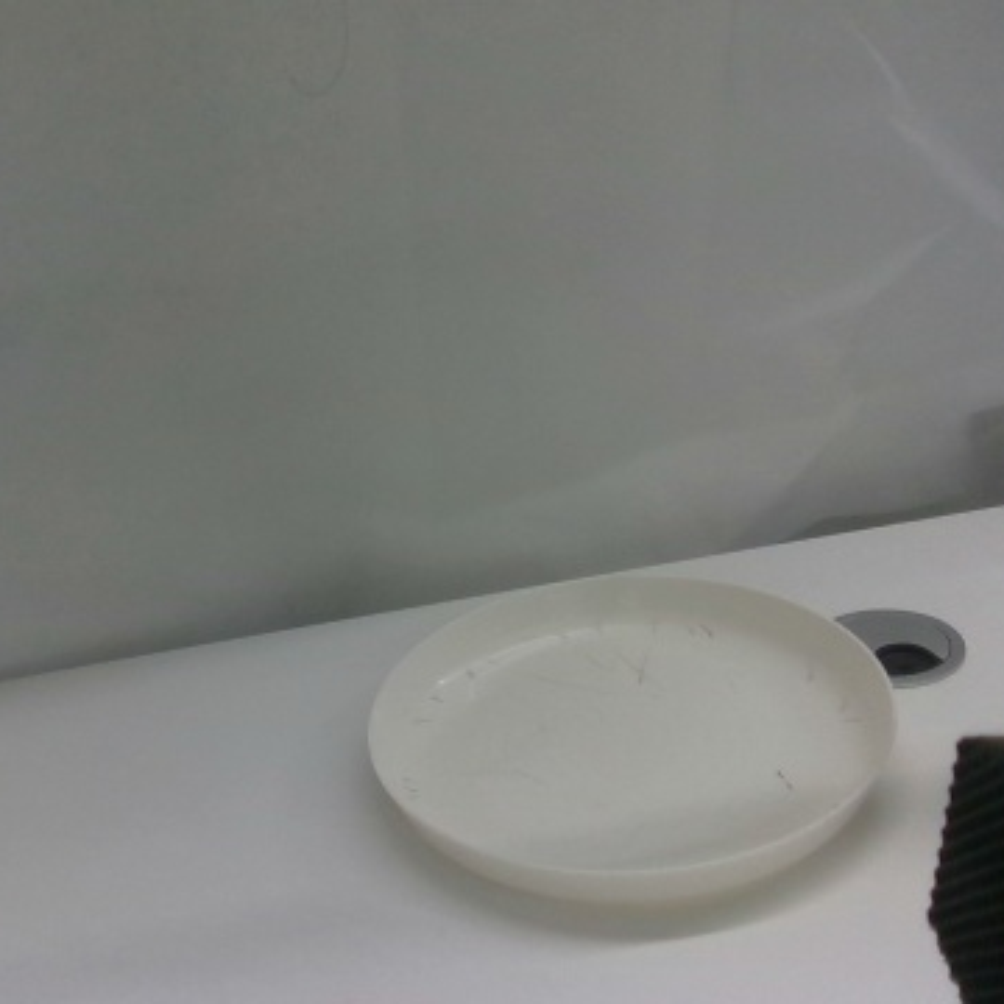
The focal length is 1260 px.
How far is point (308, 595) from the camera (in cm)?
60.6
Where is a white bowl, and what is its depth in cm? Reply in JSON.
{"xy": [634, 726], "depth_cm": 46.0}
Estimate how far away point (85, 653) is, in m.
0.602
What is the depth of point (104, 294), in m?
0.533
